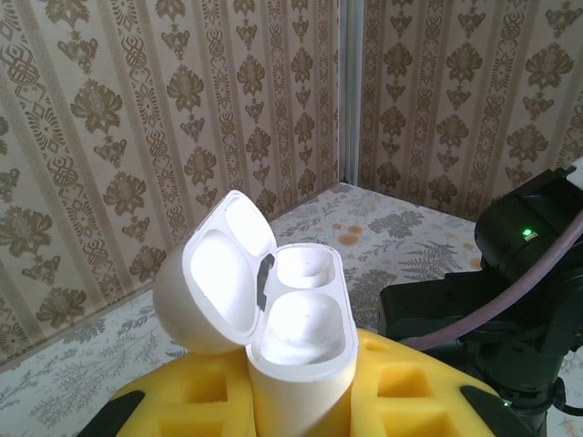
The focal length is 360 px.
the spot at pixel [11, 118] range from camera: 42.8 centimetres
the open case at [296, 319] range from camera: 7.5 centimetres
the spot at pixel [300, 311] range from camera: 7.6 centimetres
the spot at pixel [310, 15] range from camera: 72.3 centimetres
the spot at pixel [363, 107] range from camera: 87.5 centimetres
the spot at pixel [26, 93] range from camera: 43.2 centimetres
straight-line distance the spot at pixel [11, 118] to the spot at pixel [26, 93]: 3.6 centimetres
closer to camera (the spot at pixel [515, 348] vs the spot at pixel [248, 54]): The spot at pixel [515, 348]
